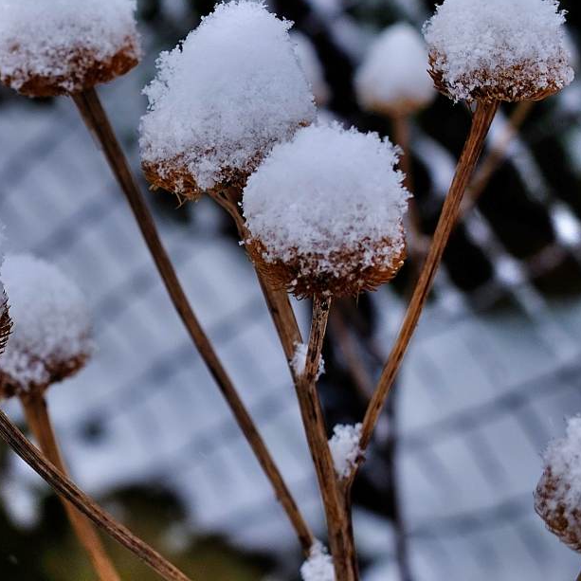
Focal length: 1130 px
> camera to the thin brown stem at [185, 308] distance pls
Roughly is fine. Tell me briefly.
The distance between the lens and the thin brown stem at [185, 308] is 17 cm.
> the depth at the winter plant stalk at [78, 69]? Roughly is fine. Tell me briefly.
In this image, the depth of the winter plant stalk at [78, 69] is roughly 15 cm.
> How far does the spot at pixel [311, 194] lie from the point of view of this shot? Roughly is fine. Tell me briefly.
From where the picture was taken, the spot at pixel [311, 194] is about 13 cm away.
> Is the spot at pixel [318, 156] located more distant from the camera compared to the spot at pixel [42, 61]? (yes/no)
no
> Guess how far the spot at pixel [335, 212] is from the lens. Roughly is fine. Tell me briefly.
The z-distance from the camera to the spot at pixel [335, 212] is 13 cm.
